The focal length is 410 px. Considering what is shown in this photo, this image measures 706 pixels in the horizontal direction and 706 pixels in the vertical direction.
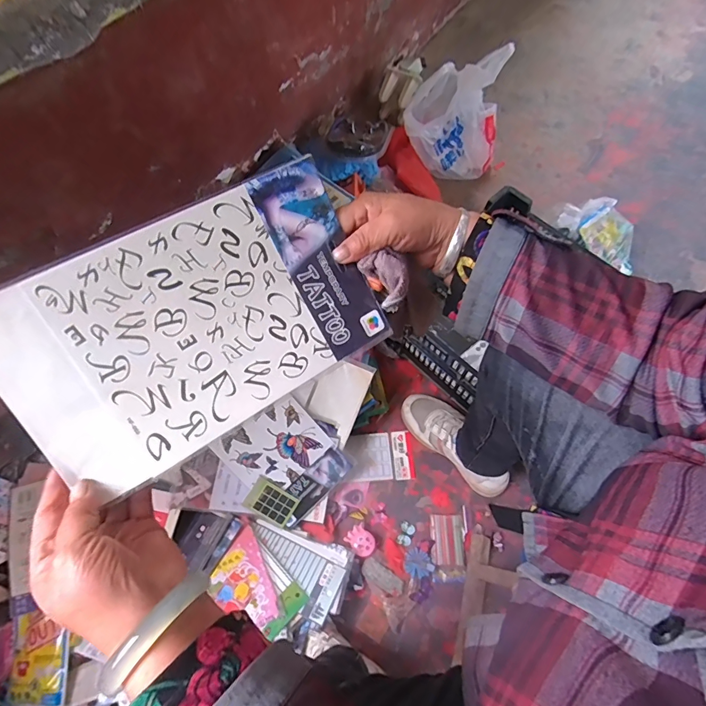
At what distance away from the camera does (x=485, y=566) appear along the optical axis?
696mm

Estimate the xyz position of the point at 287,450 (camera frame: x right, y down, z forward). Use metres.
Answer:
(-0.118, 0.174, 0.735)

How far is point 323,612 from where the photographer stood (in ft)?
2.080

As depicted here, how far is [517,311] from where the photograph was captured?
351mm

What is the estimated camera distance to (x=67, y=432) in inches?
11.48

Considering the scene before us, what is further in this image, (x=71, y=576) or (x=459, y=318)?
(x=459, y=318)

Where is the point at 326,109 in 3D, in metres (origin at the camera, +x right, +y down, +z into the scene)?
(-0.076, -0.695, 1.179)

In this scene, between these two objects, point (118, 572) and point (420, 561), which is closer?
point (118, 572)

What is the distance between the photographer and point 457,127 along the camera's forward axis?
3.527ft

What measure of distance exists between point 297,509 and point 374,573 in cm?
17.3

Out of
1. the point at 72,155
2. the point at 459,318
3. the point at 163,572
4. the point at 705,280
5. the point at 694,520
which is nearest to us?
the point at 694,520

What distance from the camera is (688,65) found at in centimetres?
149.2

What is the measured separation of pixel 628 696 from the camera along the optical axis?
18.5 centimetres

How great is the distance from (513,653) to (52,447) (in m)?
0.336

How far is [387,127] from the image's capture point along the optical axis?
1042 millimetres

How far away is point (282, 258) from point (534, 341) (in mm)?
225

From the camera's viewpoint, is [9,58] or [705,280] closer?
[9,58]

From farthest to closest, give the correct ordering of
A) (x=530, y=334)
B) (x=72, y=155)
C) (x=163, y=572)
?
(x=72, y=155), (x=530, y=334), (x=163, y=572)

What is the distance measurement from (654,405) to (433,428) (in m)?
0.477

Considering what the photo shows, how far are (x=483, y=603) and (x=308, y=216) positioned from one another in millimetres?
689

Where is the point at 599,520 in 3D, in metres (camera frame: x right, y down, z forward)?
(0.169, 0.115, 0.278)

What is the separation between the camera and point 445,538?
2.451 ft

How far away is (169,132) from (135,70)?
0.118 meters
